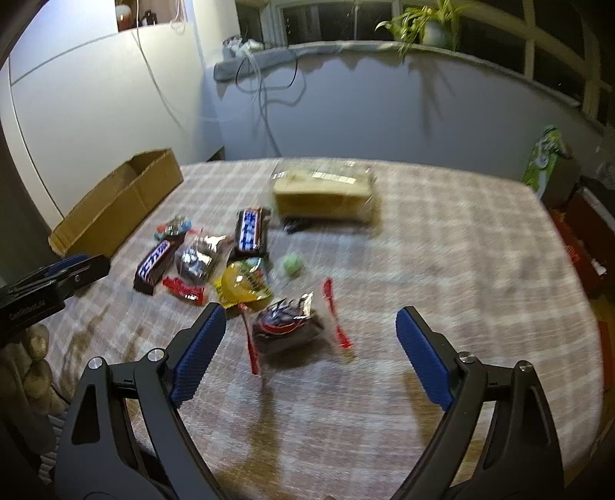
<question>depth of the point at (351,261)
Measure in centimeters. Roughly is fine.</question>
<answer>Its depth is about 21 cm.</answer>
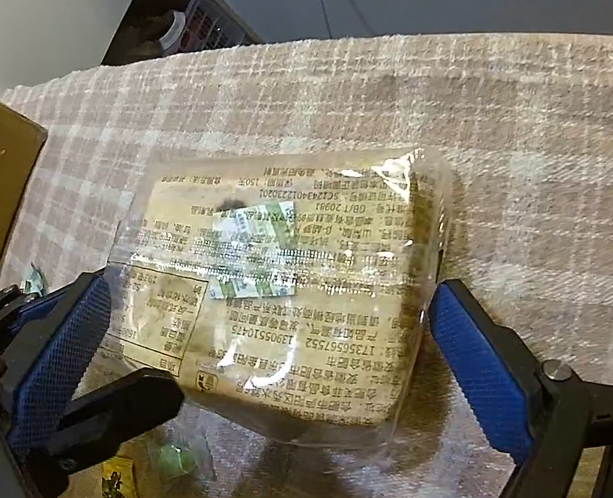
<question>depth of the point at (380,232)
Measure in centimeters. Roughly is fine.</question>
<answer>Its depth is about 11 cm.</answer>
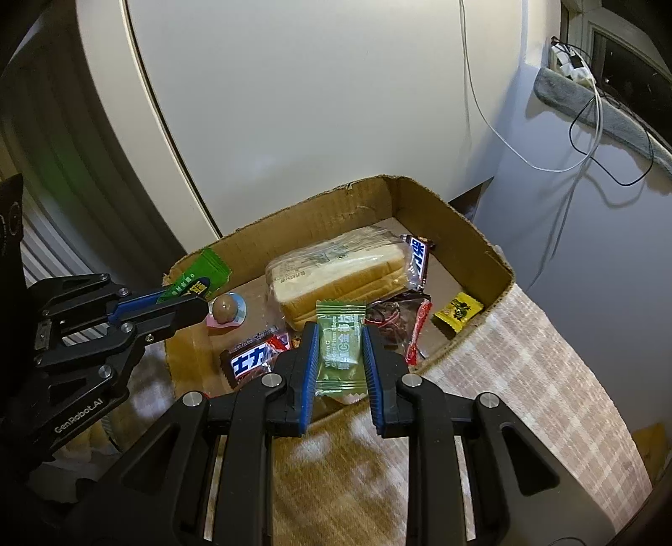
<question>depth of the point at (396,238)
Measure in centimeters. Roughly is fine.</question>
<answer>Its depth is about 20 cm.</answer>
